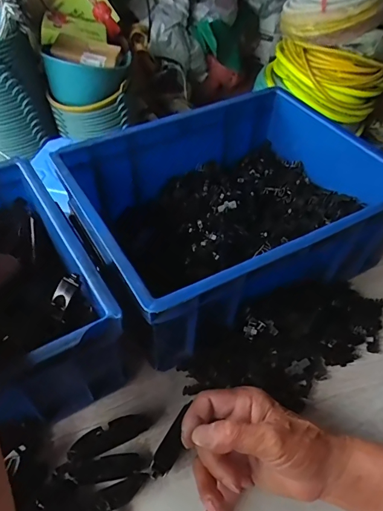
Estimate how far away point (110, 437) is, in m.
0.376
